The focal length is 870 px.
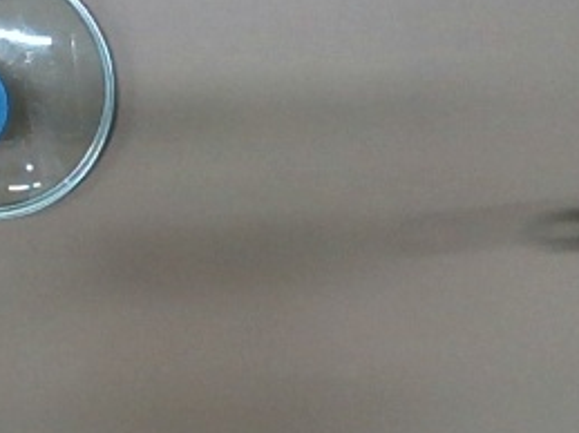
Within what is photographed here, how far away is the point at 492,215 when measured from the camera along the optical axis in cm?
57.7

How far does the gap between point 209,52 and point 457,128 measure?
0.165 m

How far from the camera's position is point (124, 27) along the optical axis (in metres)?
0.522

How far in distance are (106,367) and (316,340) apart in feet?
0.472

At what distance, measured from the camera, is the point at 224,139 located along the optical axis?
1.801ft

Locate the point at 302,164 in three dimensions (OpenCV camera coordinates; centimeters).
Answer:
(0.8, -3.5, 55.7)

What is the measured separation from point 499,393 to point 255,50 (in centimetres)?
29.4

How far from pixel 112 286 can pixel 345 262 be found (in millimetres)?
155

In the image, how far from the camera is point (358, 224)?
22.57 inches

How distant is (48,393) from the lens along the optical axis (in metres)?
0.598

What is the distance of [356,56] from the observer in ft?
1.763

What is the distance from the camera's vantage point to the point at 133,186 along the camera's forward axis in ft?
1.820

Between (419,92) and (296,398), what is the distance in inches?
8.93

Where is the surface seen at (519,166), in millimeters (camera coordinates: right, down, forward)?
(148, -34, 568)

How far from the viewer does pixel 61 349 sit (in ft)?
1.929

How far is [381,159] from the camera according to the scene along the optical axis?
1.837ft

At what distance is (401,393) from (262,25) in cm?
27.2

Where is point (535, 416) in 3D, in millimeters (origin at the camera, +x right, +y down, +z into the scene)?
(171, 139, 628)
